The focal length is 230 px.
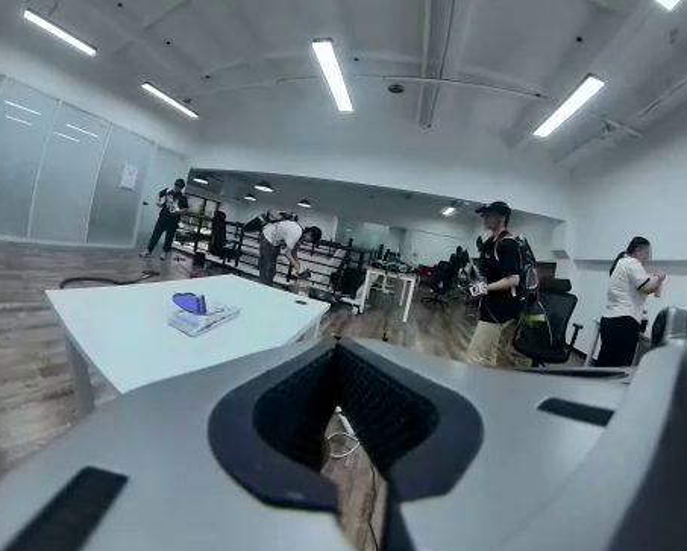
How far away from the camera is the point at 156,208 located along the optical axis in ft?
12.978

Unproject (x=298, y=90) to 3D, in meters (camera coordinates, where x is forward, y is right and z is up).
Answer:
(3.121, -0.786, 3.195)

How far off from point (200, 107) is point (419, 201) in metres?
5.406

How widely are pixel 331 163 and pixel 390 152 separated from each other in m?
1.022

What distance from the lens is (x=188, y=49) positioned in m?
2.063

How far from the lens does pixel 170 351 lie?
1.376ft

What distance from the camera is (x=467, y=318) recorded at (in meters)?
4.360

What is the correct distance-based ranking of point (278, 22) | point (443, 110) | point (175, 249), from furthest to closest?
point (175, 249) → point (443, 110) → point (278, 22)

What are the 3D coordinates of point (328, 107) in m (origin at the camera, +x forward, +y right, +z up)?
(3.415, -0.255, 3.018)

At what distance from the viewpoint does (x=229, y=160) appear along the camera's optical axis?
4.005 metres

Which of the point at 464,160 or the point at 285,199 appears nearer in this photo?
the point at 464,160

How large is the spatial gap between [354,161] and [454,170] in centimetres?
165.3

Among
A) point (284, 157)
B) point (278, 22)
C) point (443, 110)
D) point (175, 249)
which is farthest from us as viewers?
point (175, 249)

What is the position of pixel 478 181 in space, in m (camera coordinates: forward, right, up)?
(3.147, 2.176, 1.414)

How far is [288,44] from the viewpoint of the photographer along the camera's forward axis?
2.087 metres

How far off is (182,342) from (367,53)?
345.7cm

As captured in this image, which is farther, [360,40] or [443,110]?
[443,110]

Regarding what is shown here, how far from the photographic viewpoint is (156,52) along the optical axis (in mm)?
1814

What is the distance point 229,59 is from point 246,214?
3687 mm

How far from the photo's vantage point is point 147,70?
2272mm

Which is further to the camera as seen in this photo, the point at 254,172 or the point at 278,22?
the point at 254,172

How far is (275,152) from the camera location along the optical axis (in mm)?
3759

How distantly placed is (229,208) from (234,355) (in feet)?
19.043
